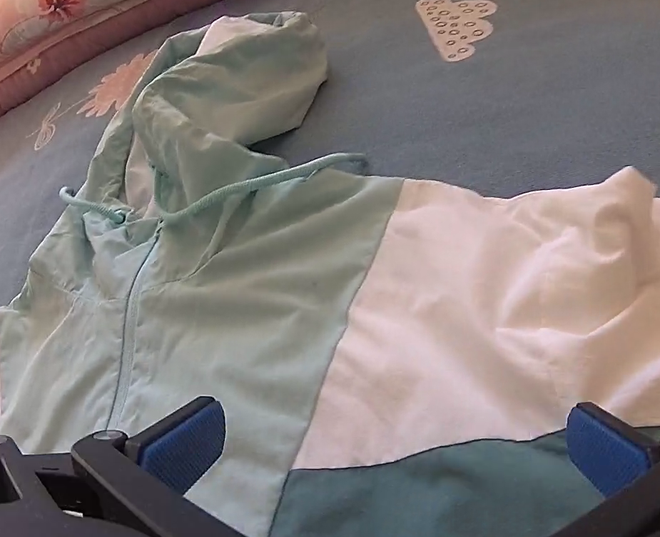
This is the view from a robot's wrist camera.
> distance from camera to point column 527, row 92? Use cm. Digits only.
33.2
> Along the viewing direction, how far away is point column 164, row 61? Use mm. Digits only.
425
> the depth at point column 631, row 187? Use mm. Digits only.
187
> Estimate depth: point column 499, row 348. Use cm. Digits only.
20.4
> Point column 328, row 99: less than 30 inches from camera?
yes
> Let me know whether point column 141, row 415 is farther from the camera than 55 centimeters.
no
